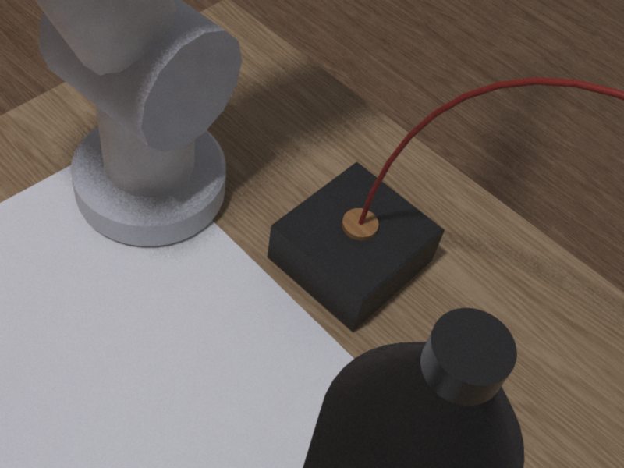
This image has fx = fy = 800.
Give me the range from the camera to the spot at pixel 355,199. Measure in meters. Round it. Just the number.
0.65
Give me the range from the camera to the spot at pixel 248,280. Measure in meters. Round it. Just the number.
0.65
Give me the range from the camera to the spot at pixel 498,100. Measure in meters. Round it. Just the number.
1.85
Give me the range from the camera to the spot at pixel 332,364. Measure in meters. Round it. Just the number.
0.61
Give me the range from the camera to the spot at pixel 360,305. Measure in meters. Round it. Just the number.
0.60
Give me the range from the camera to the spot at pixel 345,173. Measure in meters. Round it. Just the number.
0.67
